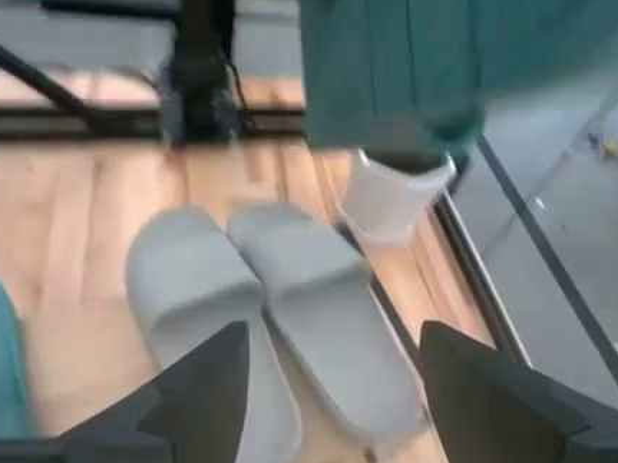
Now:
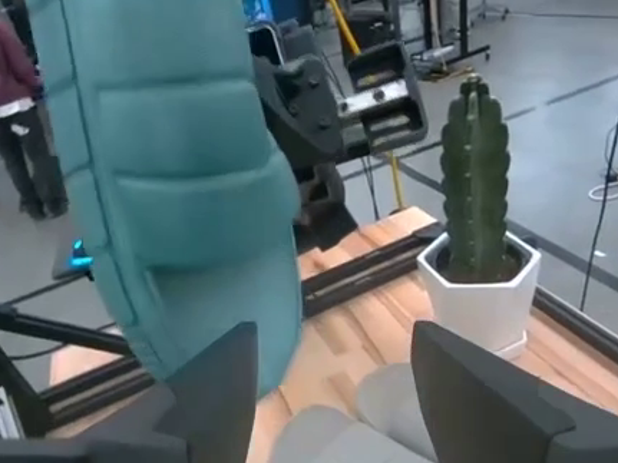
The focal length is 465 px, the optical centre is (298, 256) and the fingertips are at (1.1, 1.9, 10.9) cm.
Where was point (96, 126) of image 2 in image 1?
out of view
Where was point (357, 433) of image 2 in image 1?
[215, 238]
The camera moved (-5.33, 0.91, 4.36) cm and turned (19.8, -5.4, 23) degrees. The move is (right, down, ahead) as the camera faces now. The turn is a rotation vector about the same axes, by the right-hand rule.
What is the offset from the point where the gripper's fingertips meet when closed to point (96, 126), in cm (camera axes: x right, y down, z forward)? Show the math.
Match in image 1: out of view, so can't triangulate
Depth ≈ 13.0 cm
Right of the camera = (x − centre x) × depth ÷ focal length = (96 − 298) × 13.0 ÷ 465 = -5.6 cm
Down from the camera = (y − centre y) × depth ÷ focal length = (126 − 256) × 13.0 ÷ 465 = -3.6 cm
From the fingertips = (right, down, depth) − fingertips = (-5.6, -3.6, 13.0) − (1.1, 1.9, 10.9) = (-6.7, -5.5, 2.1) cm
Between the fingers? no
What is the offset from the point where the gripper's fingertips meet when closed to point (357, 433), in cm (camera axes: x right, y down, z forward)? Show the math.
Match in image 1: (215, 238)
Lens distortion: small
Corrected for the turn = (215, 238) rotated by (-19.8, 5.4, -23) degrees = (288, 426)
Parallax in x = 288 − 357 = -69 px
Pixels from centre = 288 − 298 = -10 px
Depth = (focal length × move right − pixels from centre × move ahead) ÷ parallax = (465 × (-5.33) − (-10) × 4.36) ÷ (-69) = (-2478.45 − (-43.6)) ÷ (-69) = -2434.85 ÷ (-69) = 35.3 cm
Right of the camera ≈ 4.6 cm
Down from the camera ≈ 13.6 cm
From the fingertips = (right, down, depth) − fingertips = (4.6, 13.6, 35.3) − (1.1, 1.9, 10.9) = (3.5, 11.7, 24.4) cm
Between the fingers? no
